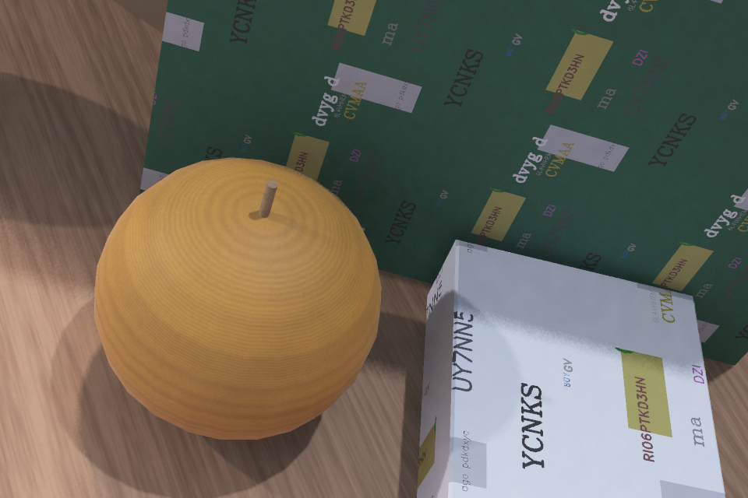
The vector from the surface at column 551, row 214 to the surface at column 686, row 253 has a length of 4 centimetres.
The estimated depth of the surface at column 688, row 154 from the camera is 27 centimetres.
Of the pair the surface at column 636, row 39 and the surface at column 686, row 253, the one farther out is the surface at column 686, row 253.
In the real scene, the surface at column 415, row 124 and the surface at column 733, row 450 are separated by 14 centimetres, point to point.
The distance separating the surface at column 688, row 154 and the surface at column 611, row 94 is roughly 3 centimetres.
